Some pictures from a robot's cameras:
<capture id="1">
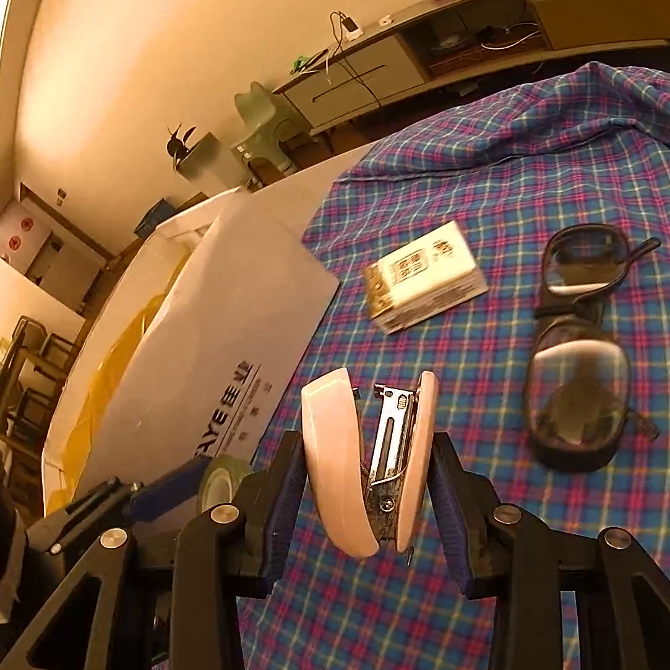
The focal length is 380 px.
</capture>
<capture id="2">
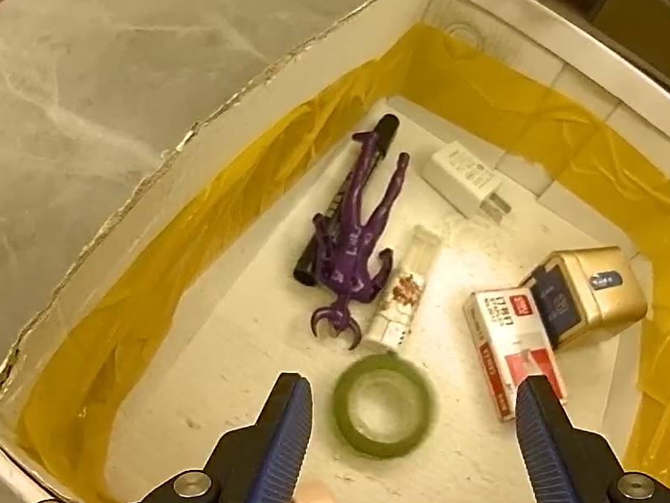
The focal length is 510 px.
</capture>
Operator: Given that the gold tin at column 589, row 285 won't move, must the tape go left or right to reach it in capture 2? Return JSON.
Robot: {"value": "right"}
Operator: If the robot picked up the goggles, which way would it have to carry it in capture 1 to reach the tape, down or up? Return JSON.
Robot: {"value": "down"}
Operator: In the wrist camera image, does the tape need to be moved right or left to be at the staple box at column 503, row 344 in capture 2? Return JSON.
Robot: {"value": "right"}
